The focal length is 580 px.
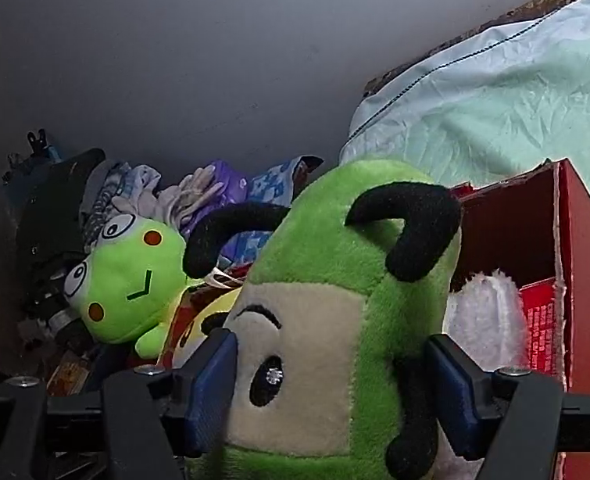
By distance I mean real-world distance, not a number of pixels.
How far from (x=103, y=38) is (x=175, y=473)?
2.797ft

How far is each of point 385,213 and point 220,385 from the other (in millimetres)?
56

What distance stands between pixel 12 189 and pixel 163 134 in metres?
0.424

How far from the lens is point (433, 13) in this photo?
639 mm

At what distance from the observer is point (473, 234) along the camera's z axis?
0.292m

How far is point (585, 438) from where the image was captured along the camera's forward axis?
0.281 ft

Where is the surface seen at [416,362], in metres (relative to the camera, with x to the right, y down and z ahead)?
(0.028, 0.029, 0.133)

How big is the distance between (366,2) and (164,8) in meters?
0.279

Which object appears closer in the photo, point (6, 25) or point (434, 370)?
point (434, 370)

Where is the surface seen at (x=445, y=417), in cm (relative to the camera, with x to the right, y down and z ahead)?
(3.0, 3.7, 11.3)

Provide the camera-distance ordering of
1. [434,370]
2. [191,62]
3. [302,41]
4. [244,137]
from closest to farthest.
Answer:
[434,370]
[302,41]
[191,62]
[244,137]

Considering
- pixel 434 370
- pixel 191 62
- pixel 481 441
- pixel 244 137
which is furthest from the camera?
pixel 244 137

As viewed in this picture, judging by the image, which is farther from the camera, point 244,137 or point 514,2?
point 244,137

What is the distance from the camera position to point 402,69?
70.1 cm

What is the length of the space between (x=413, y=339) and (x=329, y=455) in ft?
0.110

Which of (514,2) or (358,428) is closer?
(358,428)

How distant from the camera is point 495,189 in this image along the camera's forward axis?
0.266 m

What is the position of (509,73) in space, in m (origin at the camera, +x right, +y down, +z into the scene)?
(0.202, -0.157, 0.512)

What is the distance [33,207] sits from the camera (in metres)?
0.842

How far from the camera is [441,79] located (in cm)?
58.8

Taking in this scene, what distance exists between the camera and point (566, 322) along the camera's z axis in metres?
0.198

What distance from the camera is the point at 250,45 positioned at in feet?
2.464

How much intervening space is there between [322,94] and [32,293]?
1.722 feet
